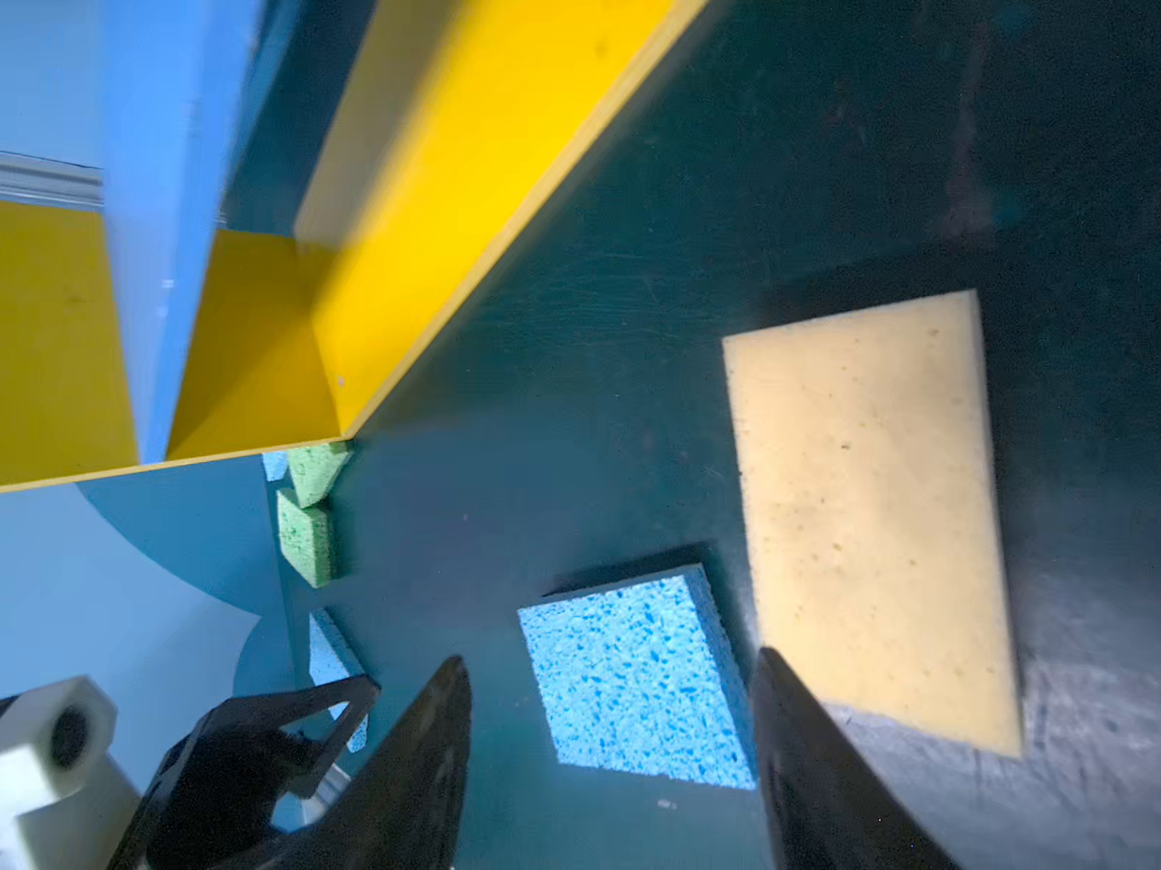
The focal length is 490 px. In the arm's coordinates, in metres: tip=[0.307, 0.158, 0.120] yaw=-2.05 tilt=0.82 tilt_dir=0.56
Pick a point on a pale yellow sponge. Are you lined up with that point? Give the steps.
Pale yellow sponge: pixel (874, 519)
Going straight down, the gripper lands at: (789, 539)
Error right in the picture: about 0.025 m
Error up in the picture: about 0.012 m
Picture right, in the arm's axes = (cos(yaw), sin(yaw)) = (cos(-2.05), sin(-2.05)) = (-0.461, -0.887)
Picture up, in the arm's axes = (-sin(yaw), cos(yaw)) = (0.887, -0.461)
Move = error right * picture right + error up * picture up = 0.025 * (-0.461, -0.887) + 0.012 * (0.887, -0.461) = (-0.001, -0.028) m
Goal = tip + move = (0.307, 0.158) + (-0.001, -0.028) = (0.306, 0.130) m
Length of the move = sqrt((-0.001)^2 + (-0.028)^2) = 0.028 m
Lined up (within 0.02 m)? 0.028 >= 0.02, so no
